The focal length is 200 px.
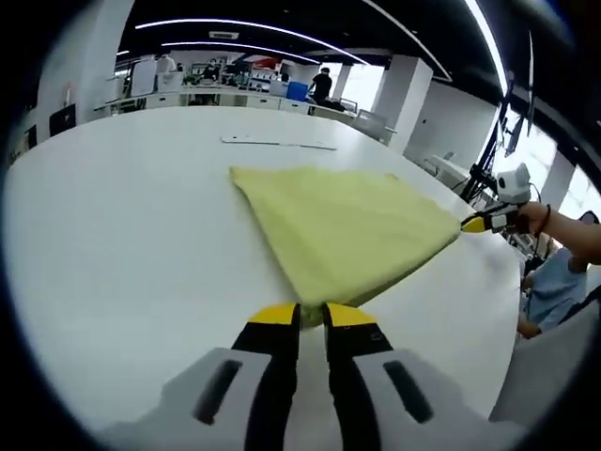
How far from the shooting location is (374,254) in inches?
7.52

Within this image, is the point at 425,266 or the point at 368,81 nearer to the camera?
the point at 425,266

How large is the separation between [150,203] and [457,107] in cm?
516.6

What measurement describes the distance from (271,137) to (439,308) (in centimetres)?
46.5

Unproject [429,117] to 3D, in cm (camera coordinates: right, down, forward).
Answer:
(287.5, -249.8, 363.7)

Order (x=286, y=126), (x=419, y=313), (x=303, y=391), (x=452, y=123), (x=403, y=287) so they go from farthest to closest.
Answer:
(x=452, y=123), (x=286, y=126), (x=403, y=287), (x=419, y=313), (x=303, y=391)

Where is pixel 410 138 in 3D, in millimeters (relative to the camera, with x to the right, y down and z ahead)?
(2540, -2099, 4206)

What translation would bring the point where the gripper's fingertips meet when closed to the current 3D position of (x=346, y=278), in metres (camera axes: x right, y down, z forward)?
(0.032, -0.005, 0.031)

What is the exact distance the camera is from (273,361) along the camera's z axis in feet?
0.200

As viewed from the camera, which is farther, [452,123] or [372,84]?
[372,84]

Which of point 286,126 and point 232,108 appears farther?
point 232,108

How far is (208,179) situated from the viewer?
23.7cm

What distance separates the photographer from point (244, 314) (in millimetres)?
119

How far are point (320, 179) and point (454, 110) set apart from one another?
4933 millimetres

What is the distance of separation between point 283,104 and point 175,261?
2.433m

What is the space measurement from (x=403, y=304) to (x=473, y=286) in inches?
5.97

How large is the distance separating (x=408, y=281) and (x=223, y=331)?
0.561 feet

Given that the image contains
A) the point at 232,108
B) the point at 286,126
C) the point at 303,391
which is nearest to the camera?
the point at 303,391

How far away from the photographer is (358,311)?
0.102 m

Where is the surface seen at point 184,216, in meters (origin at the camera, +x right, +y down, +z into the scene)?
(-0.127, -0.006, 0.173)

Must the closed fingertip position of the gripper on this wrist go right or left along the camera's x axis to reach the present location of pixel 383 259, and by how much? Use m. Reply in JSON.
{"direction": "right", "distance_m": 0.077}

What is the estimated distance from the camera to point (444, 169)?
1773 mm

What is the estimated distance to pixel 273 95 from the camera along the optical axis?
7.542 feet

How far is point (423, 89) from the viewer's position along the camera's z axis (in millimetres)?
3141

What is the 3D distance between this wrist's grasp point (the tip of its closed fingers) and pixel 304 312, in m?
0.011

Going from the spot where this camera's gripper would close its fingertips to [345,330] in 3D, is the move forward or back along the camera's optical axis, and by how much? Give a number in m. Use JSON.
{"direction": "back", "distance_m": 0.041}

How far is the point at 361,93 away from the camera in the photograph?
4542 mm
